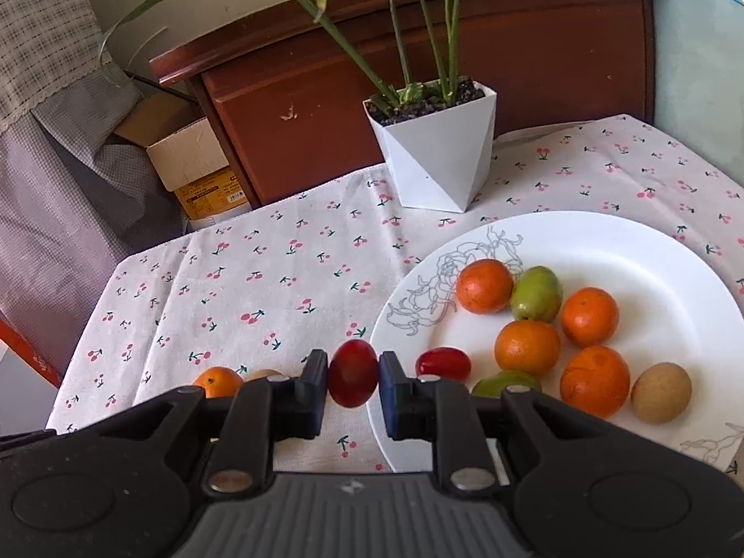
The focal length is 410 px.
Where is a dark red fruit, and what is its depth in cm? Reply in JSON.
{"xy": [352, 373], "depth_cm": 13.1}
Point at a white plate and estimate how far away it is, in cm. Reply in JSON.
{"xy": [688, 274], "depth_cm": 17.1}
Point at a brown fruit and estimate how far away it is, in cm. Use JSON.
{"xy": [660, 392], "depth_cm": 12.5}
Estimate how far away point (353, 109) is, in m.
0.342
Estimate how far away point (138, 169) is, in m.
0.481
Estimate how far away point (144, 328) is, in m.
0.301
